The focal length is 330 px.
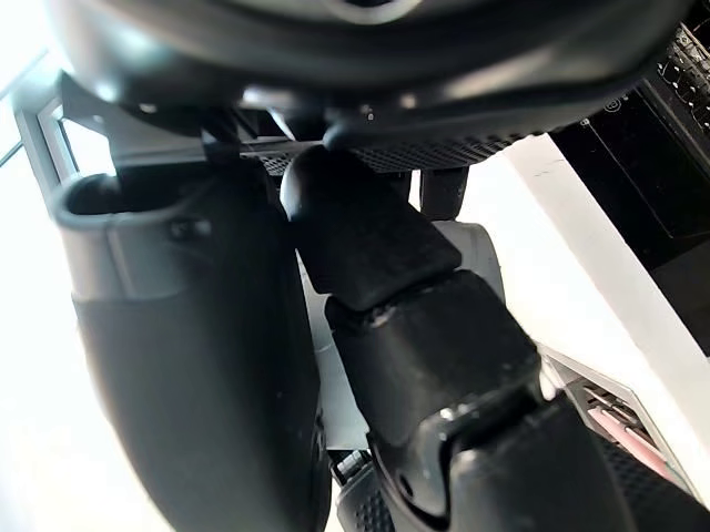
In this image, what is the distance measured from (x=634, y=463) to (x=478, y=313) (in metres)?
0.052

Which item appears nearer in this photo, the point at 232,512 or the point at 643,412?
the point at 232,512

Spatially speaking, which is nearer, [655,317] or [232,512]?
[232,512]

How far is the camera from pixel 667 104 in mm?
324

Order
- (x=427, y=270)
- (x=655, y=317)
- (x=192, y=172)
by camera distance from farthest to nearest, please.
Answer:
1. (x=655, y=317)
2. (x=427, y=270)
3. (x=192, y=172)

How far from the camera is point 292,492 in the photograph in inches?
2.70

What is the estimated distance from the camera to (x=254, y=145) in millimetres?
71

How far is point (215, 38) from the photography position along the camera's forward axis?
39mm

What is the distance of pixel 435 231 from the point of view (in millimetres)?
73

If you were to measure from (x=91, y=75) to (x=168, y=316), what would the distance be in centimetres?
3.4

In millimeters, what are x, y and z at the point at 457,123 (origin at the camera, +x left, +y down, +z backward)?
(-15, -23, -52)

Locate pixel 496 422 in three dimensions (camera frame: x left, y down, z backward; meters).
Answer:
(-0.025, 0.028, -0.060)

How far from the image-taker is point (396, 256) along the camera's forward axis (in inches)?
2.79

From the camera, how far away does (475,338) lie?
0.214 feet

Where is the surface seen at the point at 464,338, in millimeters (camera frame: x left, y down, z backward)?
(-20, 13, -65)

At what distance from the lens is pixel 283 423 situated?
0.213ft

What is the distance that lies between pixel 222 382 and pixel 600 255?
325 millimetres

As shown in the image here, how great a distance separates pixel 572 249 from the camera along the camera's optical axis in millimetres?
292

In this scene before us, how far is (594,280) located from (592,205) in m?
0.065

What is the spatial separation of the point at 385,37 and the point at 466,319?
0.050 meters

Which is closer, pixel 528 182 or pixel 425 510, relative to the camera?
pixel 425 510

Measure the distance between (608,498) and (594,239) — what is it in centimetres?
28.4

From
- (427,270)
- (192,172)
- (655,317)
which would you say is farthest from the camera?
(655,317)
